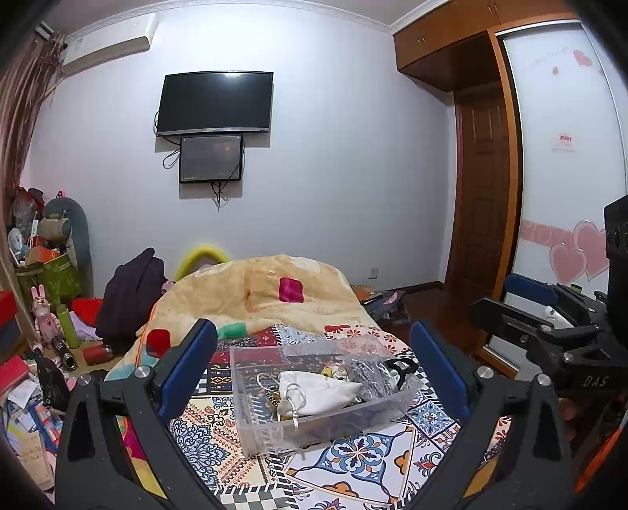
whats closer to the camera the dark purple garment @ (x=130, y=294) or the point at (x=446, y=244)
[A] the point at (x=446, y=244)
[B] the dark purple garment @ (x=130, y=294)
B
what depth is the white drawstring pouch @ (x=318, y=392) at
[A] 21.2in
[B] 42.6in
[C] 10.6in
C
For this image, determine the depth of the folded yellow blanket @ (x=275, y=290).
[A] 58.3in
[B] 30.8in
B
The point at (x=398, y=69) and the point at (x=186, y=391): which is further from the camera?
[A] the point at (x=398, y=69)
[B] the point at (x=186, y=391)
A
